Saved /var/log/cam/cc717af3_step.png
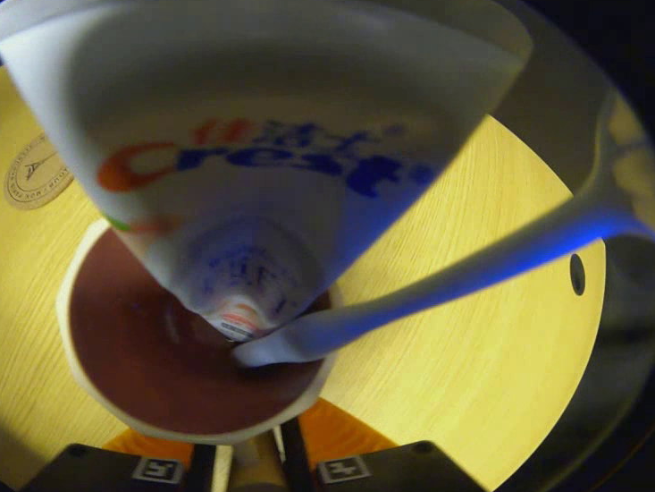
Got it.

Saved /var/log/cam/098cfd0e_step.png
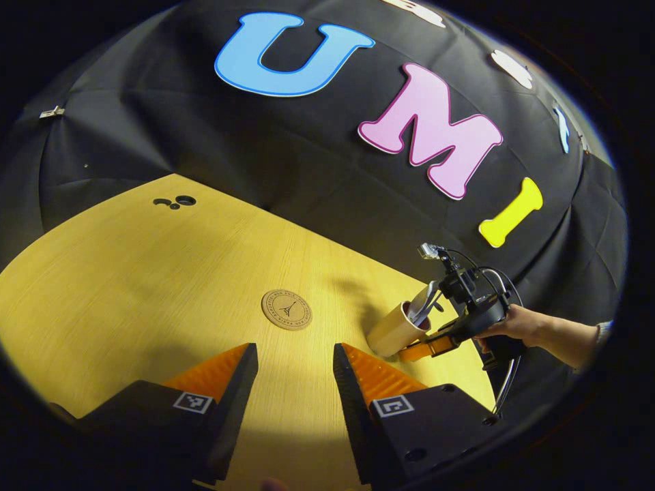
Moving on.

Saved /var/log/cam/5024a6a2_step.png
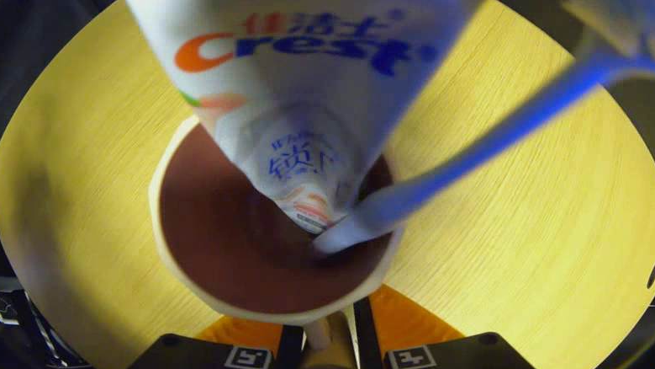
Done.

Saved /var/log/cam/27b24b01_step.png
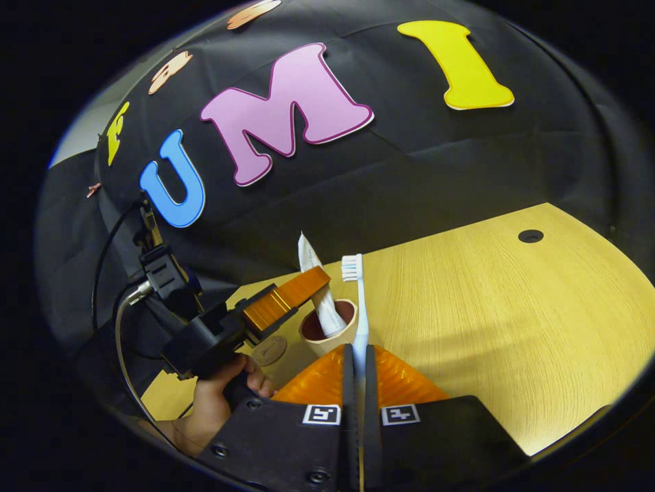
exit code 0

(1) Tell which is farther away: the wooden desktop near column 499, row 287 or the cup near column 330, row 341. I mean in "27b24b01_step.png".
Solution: wooden desktop
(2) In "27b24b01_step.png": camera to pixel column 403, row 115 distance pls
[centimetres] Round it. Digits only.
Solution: 33
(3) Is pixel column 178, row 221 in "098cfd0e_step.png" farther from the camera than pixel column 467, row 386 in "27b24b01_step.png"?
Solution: yes
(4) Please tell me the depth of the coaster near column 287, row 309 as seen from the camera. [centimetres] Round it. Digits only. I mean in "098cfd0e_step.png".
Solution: 35
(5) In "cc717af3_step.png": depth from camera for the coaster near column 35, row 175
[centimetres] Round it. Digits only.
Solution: 13
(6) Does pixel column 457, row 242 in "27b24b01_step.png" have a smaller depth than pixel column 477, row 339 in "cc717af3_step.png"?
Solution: no
